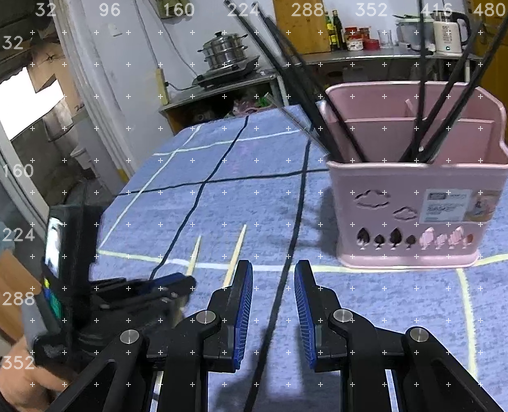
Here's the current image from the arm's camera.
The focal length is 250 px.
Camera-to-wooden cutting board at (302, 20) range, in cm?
118.7

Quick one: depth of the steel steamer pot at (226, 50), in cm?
121.2

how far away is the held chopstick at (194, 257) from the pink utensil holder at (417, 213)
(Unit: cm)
23.7

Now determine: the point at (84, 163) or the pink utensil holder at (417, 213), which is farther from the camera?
point at (84, 163)

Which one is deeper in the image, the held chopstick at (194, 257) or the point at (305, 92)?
held chopstick at (194, 257)

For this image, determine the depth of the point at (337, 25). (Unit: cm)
115.1

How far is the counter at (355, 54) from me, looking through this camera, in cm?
101.2

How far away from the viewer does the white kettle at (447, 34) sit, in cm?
68.7

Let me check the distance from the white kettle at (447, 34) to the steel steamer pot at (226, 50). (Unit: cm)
116.3

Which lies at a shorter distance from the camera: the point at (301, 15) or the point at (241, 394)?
point at (241, 394)

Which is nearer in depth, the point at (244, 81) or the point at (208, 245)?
point at (208, 245)

